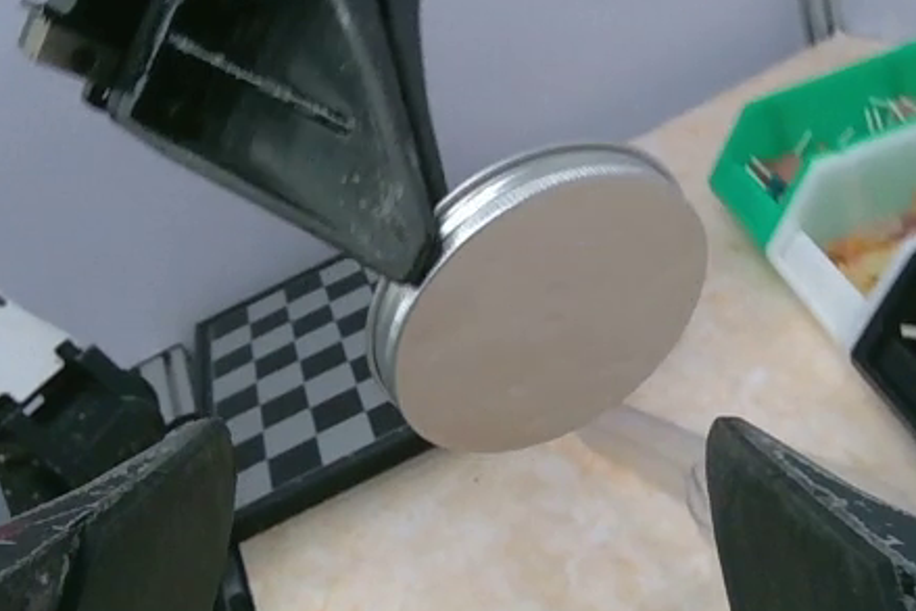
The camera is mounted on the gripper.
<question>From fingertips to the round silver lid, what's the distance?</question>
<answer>57 millimeters</answer>
